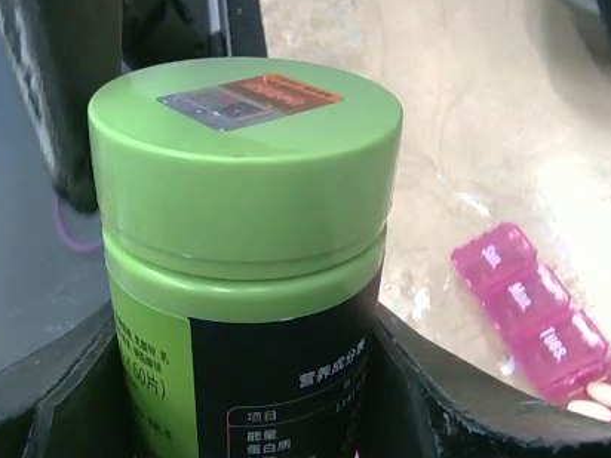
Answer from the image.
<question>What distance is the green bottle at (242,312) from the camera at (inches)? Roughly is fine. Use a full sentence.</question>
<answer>Looking through the camera, the green bottle at (242,312) is about 3 inches away.</answer>
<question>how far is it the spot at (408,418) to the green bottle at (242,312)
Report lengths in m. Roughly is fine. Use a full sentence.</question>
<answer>The green bottle at (242,312) lies at a distance from the spot at (408,418) of about 0.03 meters.</answer>
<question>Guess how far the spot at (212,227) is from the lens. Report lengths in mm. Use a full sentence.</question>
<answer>The spot at (212,227) appears at a camera distance of 76 millimeters.</answer>
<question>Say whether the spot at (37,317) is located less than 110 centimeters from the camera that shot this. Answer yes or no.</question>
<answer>Yes.</answer>
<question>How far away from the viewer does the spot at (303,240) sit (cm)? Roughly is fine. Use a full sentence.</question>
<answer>From where the picture was taken, the spot at (303,240) is about 8 centimeters away.</answer>
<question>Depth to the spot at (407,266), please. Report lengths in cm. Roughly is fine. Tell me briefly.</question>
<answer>The spot at (407,266) sits 37 centimeters from the camera.</answer>
